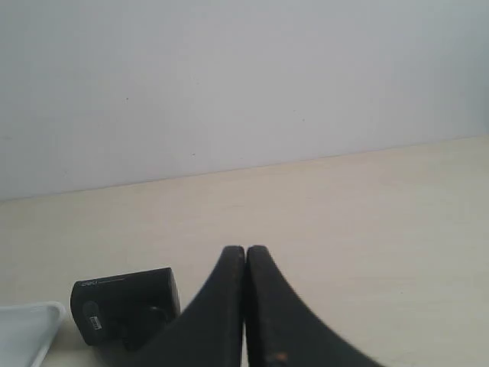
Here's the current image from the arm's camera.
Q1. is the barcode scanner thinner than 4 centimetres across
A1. No

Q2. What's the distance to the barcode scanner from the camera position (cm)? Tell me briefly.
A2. 35.9 centimetres, roughly.

